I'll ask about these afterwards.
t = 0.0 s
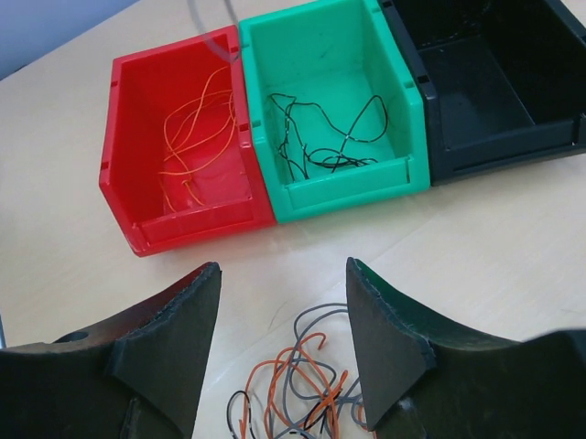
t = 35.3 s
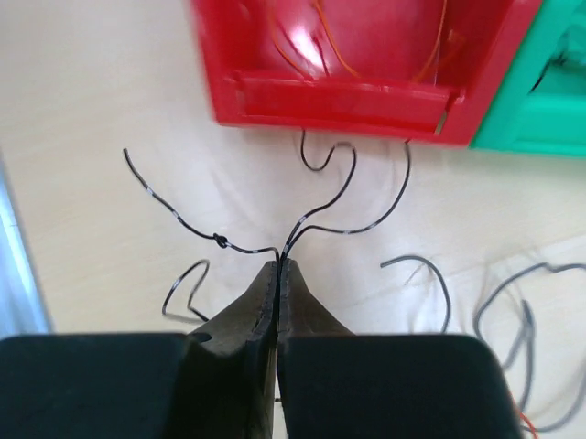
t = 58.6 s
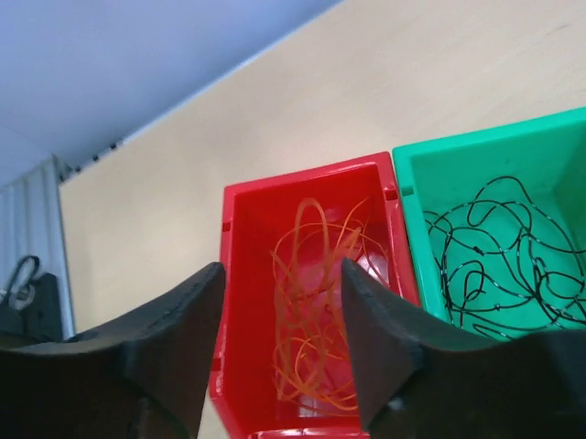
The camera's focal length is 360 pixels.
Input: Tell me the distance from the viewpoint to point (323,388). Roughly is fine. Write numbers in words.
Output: twenty-five centimetres
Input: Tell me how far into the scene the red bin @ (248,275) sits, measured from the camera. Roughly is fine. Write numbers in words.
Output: twenty-five centimetres
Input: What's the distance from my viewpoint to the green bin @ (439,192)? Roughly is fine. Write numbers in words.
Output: twenty-six centimetres
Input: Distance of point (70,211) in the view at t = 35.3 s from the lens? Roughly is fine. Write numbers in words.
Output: twenty-two centimetres
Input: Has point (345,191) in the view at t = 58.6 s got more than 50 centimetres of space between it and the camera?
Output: no
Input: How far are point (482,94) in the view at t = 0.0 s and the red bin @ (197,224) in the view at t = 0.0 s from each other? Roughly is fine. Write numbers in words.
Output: twenty-eight centimetres
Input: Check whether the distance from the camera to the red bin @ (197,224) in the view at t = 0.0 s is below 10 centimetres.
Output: no
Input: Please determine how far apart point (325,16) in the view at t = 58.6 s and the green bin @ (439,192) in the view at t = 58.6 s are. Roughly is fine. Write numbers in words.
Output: thirty-one centimetres
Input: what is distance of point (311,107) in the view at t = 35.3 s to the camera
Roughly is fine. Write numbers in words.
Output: sixteen centimetres
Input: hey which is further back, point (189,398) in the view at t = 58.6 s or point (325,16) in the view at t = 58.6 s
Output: point (325,16) in the view at t = 58.6 s
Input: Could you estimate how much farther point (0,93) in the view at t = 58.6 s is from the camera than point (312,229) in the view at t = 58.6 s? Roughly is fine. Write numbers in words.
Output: thirteen centimetres
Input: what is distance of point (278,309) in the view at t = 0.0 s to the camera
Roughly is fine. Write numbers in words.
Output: twenty-eight centimetres
